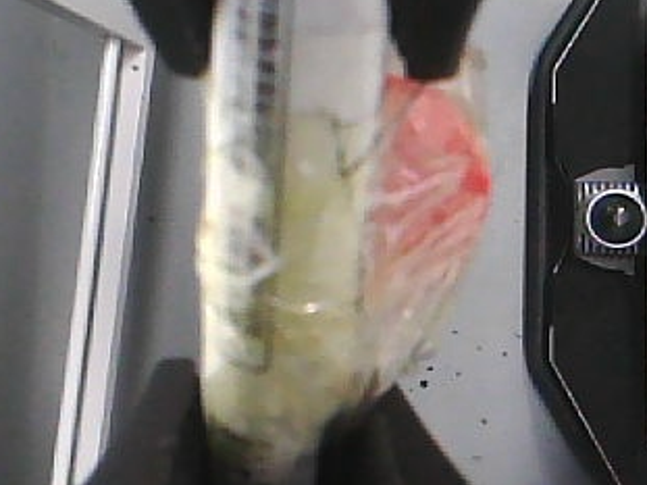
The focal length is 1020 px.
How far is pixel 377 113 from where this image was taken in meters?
0.089

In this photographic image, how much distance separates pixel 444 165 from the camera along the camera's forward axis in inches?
4.23

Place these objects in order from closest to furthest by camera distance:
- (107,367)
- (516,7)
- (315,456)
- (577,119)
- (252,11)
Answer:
1. (252,11)
2. (315,456)
3. (107,367)
4. (577,119)
5. (516,7)

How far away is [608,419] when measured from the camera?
36.78 inches

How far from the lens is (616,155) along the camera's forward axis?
2.975 ft

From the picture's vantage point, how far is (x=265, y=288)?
91 mm

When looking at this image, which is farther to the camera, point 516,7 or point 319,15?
point 516,7

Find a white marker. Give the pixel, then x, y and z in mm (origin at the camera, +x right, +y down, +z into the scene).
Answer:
[279,65], at (-4, -14, 82)

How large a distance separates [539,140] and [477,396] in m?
0.271

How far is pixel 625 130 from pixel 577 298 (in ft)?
0.503

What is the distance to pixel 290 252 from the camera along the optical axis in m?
0.090

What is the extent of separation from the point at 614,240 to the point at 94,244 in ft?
1.424

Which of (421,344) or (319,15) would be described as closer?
(319,15)

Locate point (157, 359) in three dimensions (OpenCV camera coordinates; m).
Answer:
(-0.174, 0.121, 1.078)

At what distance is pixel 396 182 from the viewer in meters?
0.102

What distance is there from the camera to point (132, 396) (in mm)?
802

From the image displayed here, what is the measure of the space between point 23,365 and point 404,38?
3.611 ft

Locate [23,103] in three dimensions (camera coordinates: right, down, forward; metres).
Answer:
(-0.332, -0.154, 1.114)
